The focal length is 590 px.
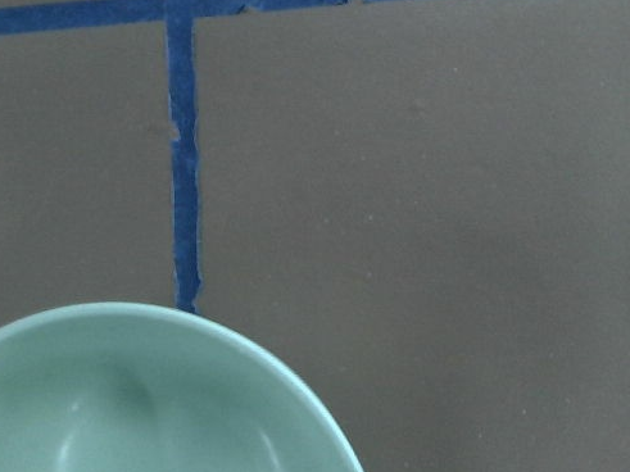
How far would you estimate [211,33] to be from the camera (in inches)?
8.09

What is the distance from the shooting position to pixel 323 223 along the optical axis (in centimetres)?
20.0

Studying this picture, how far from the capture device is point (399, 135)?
0.650 feet

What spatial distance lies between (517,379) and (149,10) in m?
0.177

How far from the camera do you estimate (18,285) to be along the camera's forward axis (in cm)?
21.1

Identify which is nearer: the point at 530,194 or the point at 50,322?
the point at 50,322

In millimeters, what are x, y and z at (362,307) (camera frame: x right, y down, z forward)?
(16, 24, 198)

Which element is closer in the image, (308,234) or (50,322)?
(50,322)

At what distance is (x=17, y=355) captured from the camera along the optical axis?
174mm

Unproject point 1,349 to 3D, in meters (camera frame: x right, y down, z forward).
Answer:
(-0.089, 0.032, 0.169)

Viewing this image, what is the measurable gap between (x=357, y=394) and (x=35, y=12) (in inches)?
6.95

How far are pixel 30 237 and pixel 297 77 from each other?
11.0cm

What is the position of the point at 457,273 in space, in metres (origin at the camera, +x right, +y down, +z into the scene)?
(0.047, 0.012, 0.195)

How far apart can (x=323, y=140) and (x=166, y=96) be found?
0.058m

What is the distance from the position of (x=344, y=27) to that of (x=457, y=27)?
0.123 feet

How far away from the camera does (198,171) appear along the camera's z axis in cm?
20.5

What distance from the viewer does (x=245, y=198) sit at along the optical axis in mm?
203

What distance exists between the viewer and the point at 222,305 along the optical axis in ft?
0.666

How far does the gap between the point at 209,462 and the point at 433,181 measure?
11.8 centimetres

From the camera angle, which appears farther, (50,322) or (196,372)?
(196,372)

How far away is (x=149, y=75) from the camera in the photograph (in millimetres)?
207
